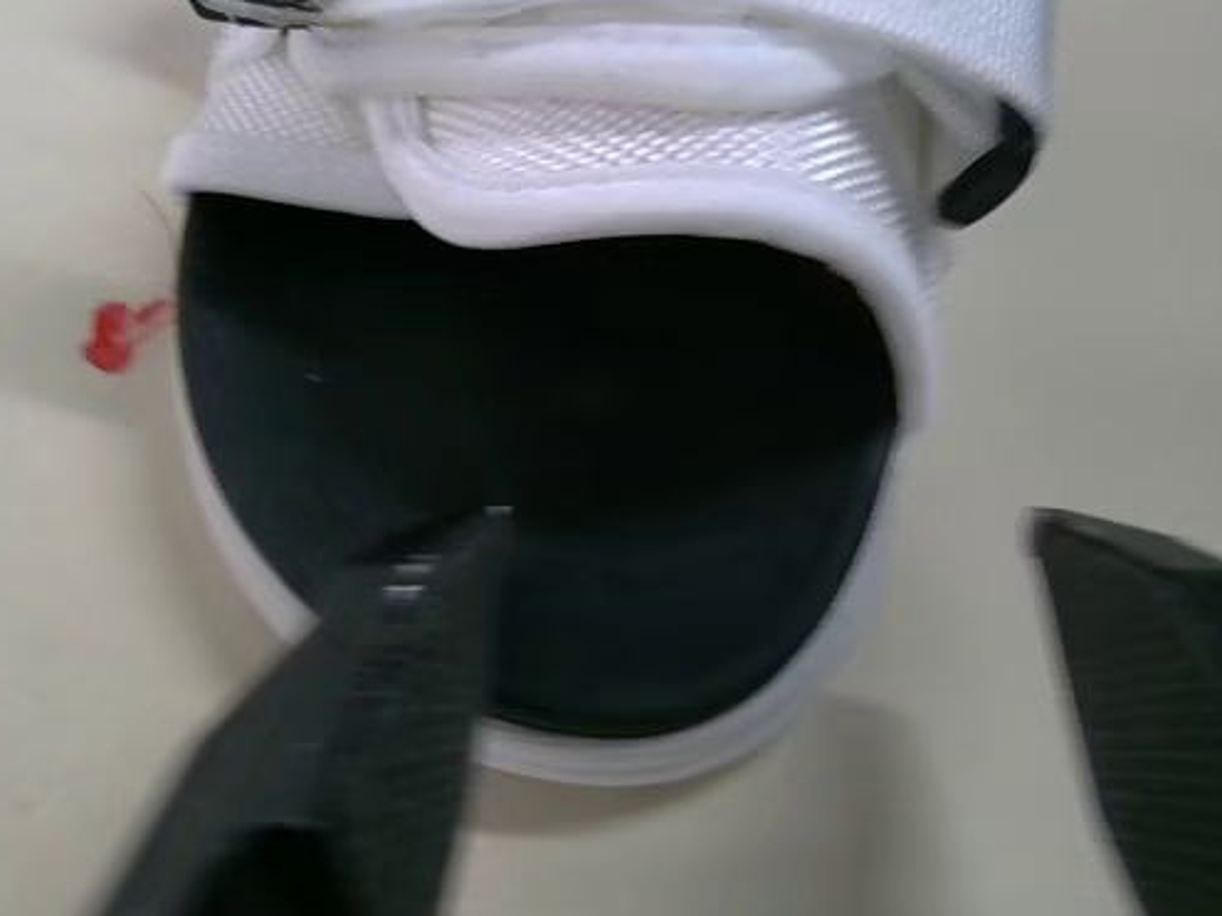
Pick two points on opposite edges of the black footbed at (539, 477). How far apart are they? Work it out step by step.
True size ≈ 8.1 cm
Edges: (205, 448), (871, 507)
Apparent size = √((871 − 205)² + (507 − 448)²) = 669 px
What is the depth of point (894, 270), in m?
0.098
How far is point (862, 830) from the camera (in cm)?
10.9
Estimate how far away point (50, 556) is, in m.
0.114
